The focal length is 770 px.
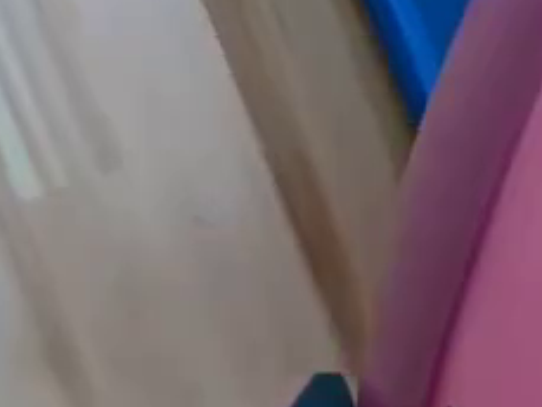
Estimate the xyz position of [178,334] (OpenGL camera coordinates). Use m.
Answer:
(-0.034, -0.048, -0.281)

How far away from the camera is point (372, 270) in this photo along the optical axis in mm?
289

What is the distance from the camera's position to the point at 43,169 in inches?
11.10

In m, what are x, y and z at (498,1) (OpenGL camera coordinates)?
(0.023, 0.021, -0.081)

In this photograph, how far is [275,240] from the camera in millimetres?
286

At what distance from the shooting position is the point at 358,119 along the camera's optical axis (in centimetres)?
29.2

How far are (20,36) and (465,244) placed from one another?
246 millimetres

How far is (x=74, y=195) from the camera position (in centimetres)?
28.2

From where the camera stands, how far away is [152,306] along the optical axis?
281 mm

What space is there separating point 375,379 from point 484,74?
0.035 meters

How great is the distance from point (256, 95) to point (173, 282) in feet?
0.248

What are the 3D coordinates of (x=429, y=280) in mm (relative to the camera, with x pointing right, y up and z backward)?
(16, -8, -78)

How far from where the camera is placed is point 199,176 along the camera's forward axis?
0.286 meters

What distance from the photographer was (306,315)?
0.934 ft

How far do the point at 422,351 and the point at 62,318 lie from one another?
0.223 meters

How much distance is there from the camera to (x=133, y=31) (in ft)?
0.947

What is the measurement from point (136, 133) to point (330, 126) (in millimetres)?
72

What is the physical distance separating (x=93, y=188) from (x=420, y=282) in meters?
0.219
